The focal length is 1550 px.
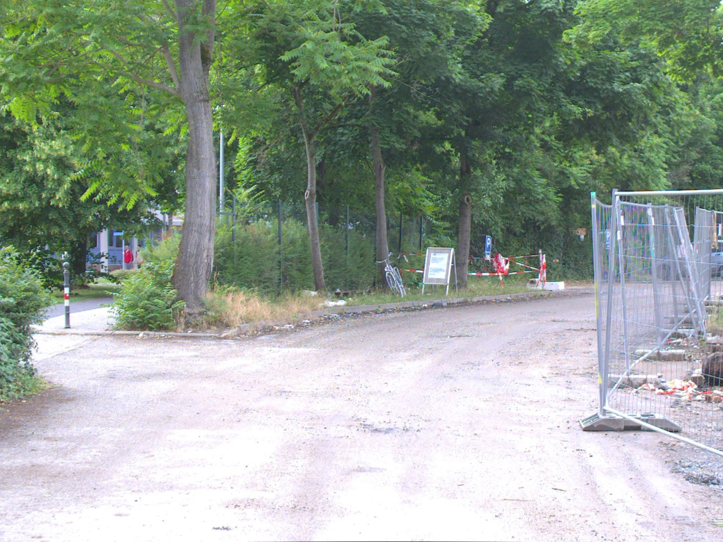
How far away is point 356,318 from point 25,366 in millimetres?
12761

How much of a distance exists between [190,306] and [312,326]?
2.17 meters

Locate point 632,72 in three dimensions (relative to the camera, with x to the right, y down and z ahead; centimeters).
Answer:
(637, -465, 3638)

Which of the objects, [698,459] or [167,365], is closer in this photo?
[698,459]

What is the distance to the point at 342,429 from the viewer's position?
12781mm

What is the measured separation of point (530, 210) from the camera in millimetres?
52817

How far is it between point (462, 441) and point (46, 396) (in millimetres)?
4551

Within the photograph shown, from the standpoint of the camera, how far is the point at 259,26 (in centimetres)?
2806

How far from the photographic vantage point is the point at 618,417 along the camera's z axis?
12958 mm

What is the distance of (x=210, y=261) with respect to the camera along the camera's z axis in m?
24.0

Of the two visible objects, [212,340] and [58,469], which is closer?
[58,469]

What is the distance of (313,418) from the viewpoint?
44.6 feet

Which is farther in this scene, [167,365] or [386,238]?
[386,238]

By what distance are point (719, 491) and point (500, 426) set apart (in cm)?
335

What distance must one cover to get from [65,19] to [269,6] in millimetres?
5207

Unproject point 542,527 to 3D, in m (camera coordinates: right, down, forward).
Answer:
(1.01, 1.42, 8.62)

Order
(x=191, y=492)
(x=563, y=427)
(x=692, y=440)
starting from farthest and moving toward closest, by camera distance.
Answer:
(x=563, y=427), (x=692, y=440), (x=191, y=492)

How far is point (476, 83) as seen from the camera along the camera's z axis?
33.5 meters

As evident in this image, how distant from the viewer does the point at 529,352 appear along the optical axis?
68.8 ft

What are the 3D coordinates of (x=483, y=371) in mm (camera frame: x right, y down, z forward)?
(1441, 1175, 18264)

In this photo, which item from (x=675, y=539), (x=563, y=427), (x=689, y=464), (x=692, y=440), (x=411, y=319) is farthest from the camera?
(x=411, y=319)

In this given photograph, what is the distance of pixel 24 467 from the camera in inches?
406

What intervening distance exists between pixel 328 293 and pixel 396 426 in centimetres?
1578
